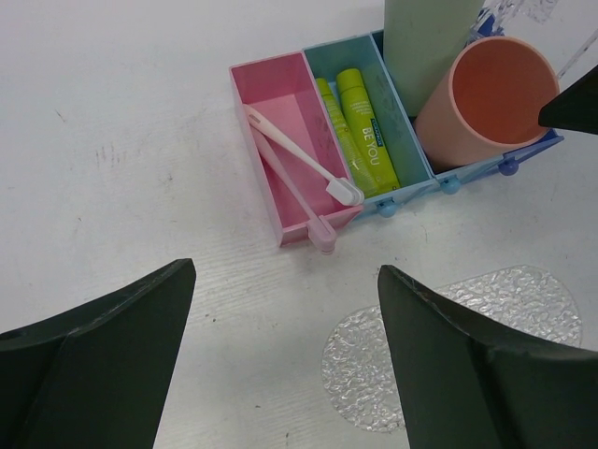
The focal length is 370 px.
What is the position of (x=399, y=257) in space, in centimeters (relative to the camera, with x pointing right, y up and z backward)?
(10.9, -3.1, -39.2)

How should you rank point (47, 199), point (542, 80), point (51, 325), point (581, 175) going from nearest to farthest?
point (51, 325)
point (542, 80)
point (47, 199)
point (581, 175)

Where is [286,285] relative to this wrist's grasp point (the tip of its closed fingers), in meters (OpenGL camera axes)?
(-0.006, -0.040, -0.221)

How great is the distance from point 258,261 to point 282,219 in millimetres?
52

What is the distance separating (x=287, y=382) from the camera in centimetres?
34.9

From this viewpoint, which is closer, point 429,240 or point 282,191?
point 282,191

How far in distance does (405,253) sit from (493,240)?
0.353ft

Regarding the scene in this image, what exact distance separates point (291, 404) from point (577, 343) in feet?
1.045

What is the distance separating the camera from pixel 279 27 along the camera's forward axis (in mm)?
437

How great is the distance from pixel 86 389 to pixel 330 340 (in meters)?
0.307

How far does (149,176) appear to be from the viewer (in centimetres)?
37.7

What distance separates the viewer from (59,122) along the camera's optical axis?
377mm

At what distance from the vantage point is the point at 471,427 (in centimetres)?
7.0

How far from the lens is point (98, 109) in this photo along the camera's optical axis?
1.265 ft

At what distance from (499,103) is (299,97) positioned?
0.193m

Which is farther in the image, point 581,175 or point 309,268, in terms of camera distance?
point 581,175

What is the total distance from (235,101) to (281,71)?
5.5 centimetres

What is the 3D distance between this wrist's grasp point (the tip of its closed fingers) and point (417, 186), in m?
0.217

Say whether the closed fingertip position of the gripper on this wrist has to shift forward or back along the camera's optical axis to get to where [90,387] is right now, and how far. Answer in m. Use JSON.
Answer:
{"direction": "back", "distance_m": 0.072}

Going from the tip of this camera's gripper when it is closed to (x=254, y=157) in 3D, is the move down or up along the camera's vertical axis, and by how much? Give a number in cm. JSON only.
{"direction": "up", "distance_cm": 8.7}

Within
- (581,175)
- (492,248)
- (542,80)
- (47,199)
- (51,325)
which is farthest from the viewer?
(581,175)

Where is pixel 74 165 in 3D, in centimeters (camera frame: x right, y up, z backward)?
(-22.6, 6.4, -36.9)

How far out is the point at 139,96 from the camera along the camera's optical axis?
0.395 meters

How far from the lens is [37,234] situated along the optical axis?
0.350m

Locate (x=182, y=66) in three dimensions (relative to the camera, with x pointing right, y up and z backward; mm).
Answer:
(-128, 181, -409)

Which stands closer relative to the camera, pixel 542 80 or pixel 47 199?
pixel 542 80

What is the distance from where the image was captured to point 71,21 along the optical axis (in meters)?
0.404
